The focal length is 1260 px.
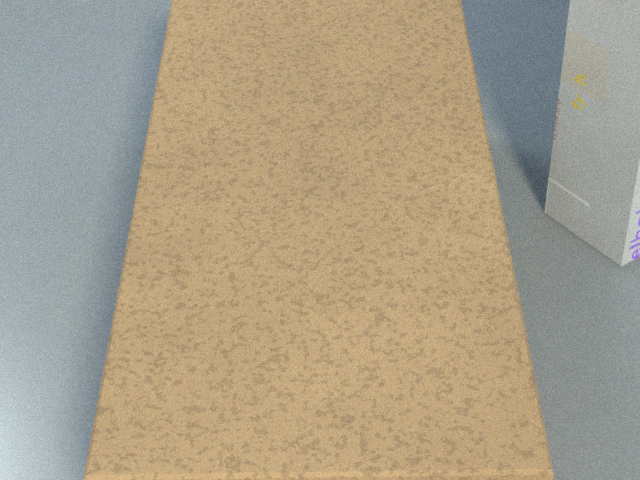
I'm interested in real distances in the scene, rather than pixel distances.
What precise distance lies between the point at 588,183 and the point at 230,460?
0.616ft

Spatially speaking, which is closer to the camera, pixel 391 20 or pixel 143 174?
pixel 143 174

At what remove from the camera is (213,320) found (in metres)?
0.292

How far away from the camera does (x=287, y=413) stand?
0.269 metres

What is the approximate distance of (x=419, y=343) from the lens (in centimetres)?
28.5

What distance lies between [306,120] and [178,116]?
0.120 ft

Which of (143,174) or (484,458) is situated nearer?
(484,458)

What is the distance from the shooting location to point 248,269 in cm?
30.7

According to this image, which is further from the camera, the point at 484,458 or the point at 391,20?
the point at 391,20

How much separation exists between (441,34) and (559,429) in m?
0.128

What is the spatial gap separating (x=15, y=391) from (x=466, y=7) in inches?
10.77

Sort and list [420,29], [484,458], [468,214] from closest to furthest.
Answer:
[484,458] → [468,214] → [420,29]

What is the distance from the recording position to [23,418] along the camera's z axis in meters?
0.356

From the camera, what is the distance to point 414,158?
342 mm

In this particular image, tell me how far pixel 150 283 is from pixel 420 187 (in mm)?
77

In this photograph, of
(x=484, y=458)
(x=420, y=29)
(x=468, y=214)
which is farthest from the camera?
(x=420, y=29)

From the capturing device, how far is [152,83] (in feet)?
1.631

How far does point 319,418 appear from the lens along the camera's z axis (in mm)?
267

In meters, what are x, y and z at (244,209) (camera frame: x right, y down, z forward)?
(-0.019, -0.008, 0.326)

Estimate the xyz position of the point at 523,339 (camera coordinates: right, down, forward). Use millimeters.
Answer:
(46, 22, 286)

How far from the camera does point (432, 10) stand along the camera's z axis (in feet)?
1.338

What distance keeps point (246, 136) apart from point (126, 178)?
10.7 centimetres

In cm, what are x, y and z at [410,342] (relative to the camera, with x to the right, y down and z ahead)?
(2.0, 2.3, 28.5)
